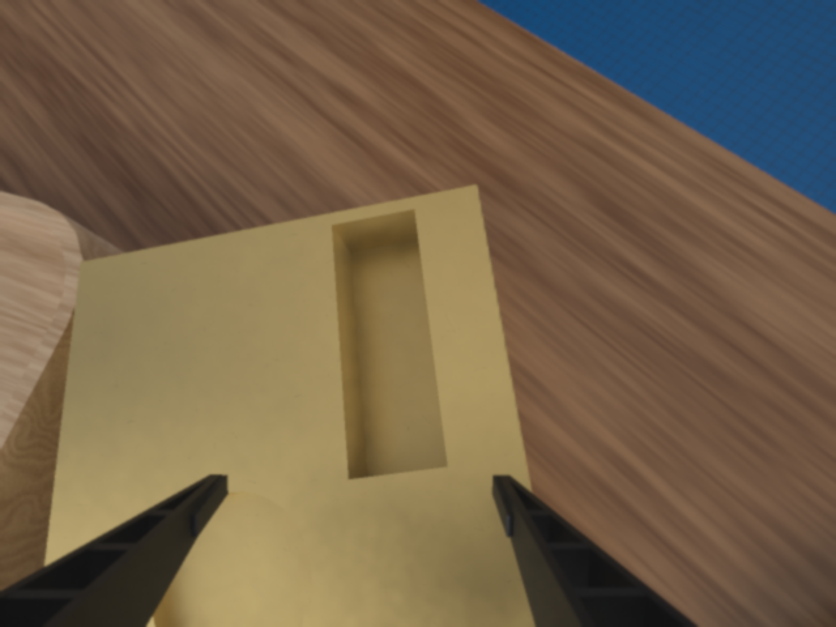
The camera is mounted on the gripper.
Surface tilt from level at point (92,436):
0 deg
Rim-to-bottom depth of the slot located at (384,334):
0.023 m
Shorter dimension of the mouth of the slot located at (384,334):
0.030 m
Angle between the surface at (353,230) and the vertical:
0 deg
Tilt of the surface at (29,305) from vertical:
90 deg
